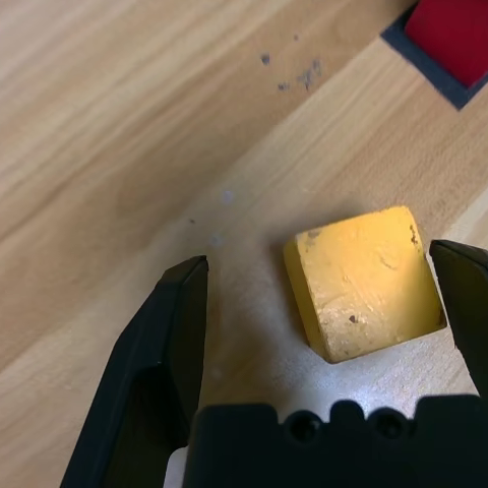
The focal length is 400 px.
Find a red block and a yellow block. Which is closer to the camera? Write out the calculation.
Red block: pixel (467, 36), depth ≈ 16.4 cm
Yellow block: pixel (360, 275), depth ≈ 12.3 cm
Depths: 12.3 < 16.4
Answer: yellow block
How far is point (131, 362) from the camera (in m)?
0.08
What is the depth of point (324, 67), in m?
0.18
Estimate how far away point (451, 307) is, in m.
0.11
